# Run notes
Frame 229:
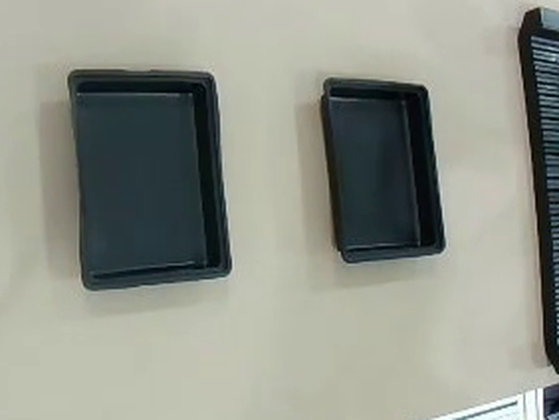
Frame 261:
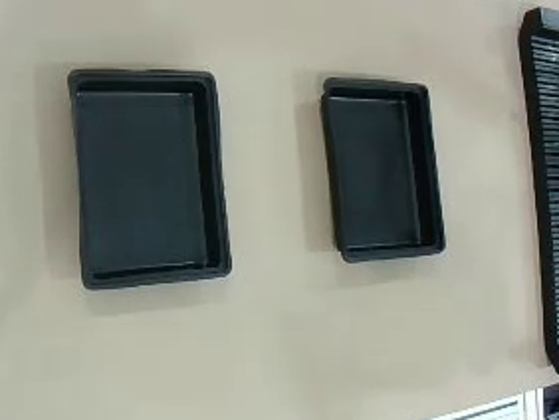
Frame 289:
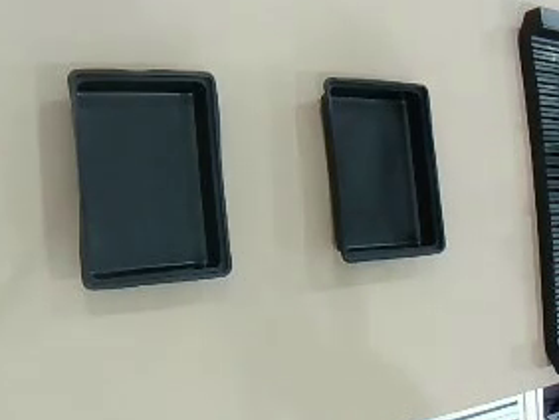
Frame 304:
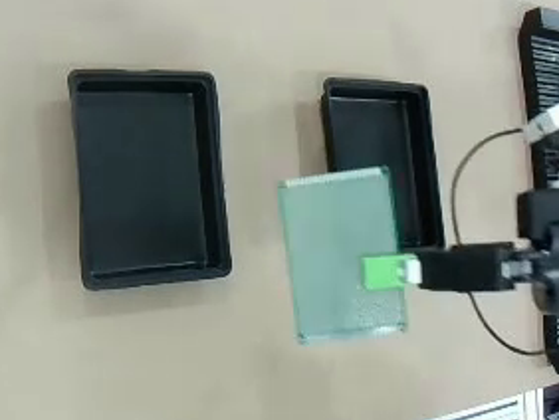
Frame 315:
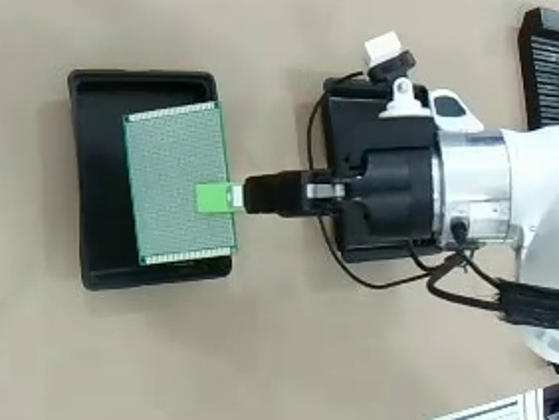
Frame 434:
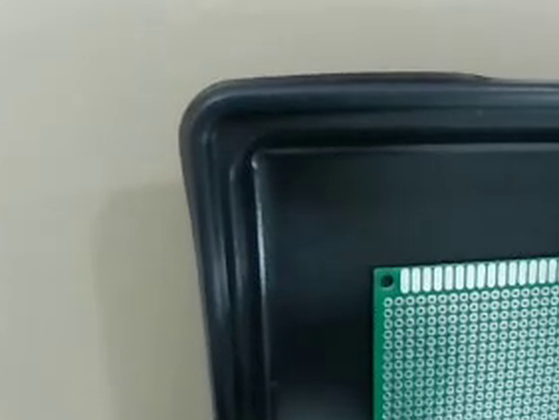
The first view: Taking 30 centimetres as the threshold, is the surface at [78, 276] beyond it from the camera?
Yes
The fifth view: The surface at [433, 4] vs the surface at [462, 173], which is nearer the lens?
surface at [462, 173]
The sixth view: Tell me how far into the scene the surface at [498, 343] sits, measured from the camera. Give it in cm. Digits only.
16.1
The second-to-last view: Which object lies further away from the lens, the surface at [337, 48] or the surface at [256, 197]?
surface at [337, 48]
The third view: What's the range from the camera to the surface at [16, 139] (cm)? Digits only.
59.4
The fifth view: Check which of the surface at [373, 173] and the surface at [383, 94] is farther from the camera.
surface at [383, 94]
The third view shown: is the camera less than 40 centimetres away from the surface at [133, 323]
No
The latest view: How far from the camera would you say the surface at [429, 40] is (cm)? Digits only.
14.7
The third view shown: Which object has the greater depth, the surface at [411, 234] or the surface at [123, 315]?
surface at [411, 234]
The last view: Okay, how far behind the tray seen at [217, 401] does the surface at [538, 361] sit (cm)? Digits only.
3.8
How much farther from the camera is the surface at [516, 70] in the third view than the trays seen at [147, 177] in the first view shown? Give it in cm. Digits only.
25.3
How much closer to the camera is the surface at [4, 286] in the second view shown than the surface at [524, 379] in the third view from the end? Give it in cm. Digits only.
28.9
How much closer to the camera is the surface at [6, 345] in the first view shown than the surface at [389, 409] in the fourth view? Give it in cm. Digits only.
18.6
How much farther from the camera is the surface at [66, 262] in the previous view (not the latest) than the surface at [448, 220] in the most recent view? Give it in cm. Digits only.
45.1
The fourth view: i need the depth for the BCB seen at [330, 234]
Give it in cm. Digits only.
51.7
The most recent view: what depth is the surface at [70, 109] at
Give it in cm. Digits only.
14.3
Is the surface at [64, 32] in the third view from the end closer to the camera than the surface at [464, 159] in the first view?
Yes
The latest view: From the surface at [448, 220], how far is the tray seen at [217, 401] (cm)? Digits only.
6.5
